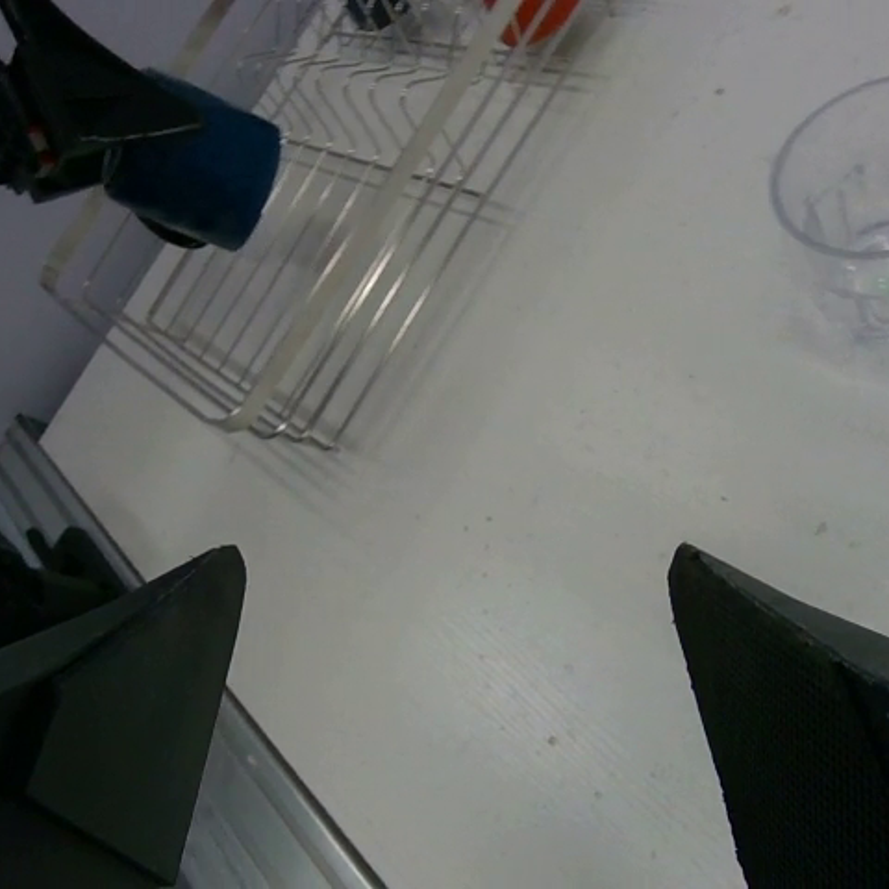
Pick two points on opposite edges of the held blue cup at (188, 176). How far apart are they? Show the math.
Actual size ≈ 10.2 cm
Endpoints: (161, 238), (224, 100)
Size in pixels = √((224 − 161)² + (238 − 100)²) = 152 px
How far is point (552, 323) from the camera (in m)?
0.436
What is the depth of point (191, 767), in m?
0.119
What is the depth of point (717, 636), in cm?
12.0
